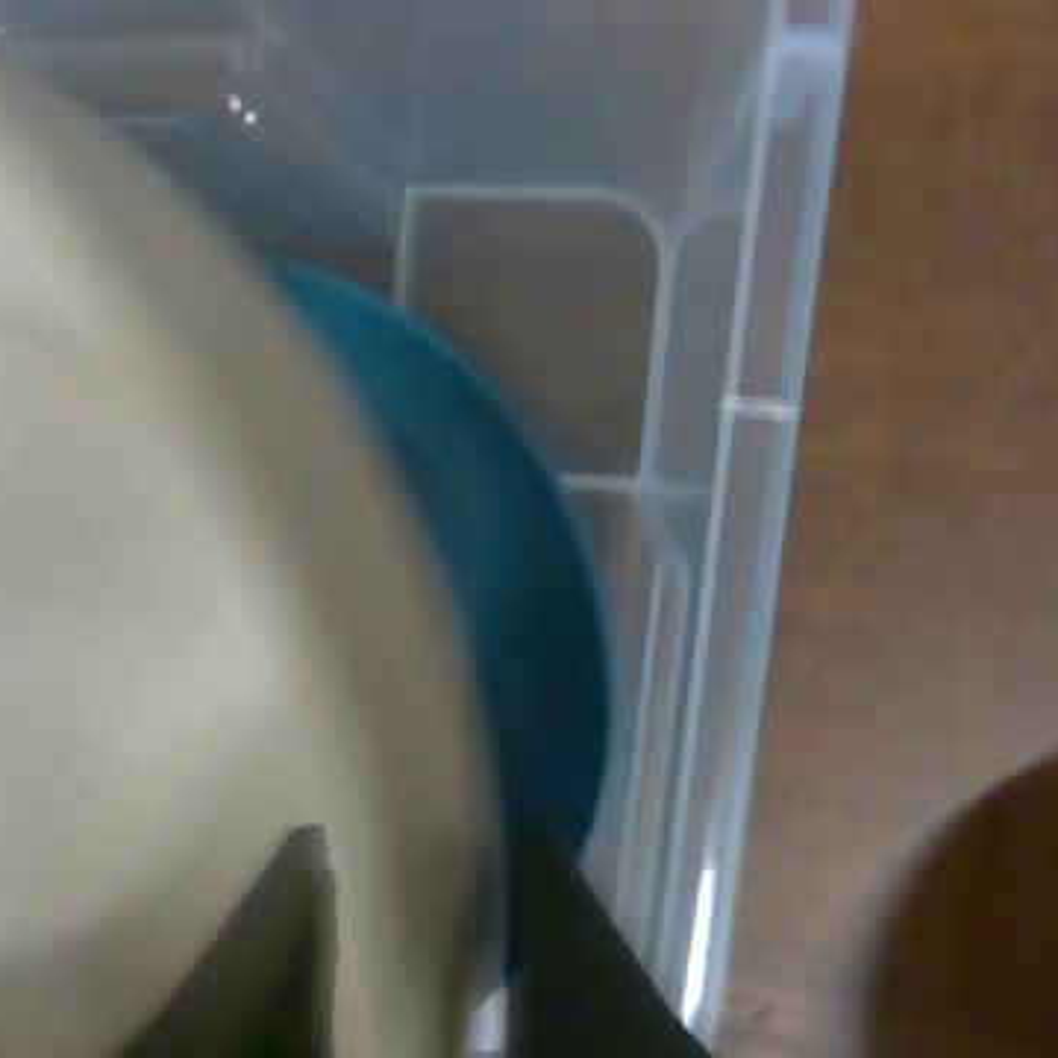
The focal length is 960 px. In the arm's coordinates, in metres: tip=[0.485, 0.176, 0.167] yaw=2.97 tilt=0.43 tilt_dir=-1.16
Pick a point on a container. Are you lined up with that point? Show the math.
Container: at (533, 160)
Where the gripper would land: (553, 611)
Offset right in the image: about -0.007 m
Offset up in the image: about 0.118 m
Image right, in the arm's axes = (cos(yaw), sin(yaw)) = (cos(2.97), sin(2.97)) = (-0.985, 0.171)
Image up, in the arm's axes = (-sin(yaw), cos(yaw)) = (-0.171, -0.985)
Move = offset right * image right + offset up * image up = -0.007 * (-0.985, 0.171) + 0.118 * (-0.171, -0.985) = (-0.013, -0.117) m
New position = tip + move = (0.485, 0.176) + (-0.013, -0.117) = (0.472, 0.059) m
Length of the move = sqrt((-0.013)^2 + (-0.117)^2) = 0.118 m
Lined up (within 0.02 m)? 0.118 >= 0.02, so no
